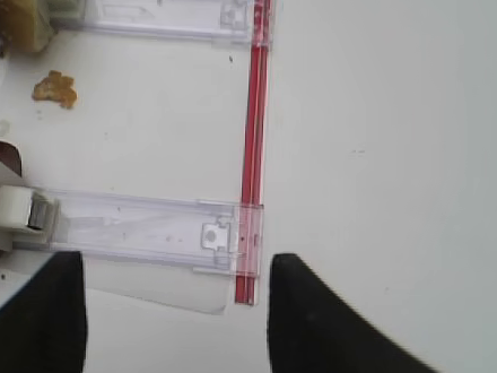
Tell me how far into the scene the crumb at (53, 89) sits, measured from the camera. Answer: 32.6cm
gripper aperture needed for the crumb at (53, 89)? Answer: 2.4cm
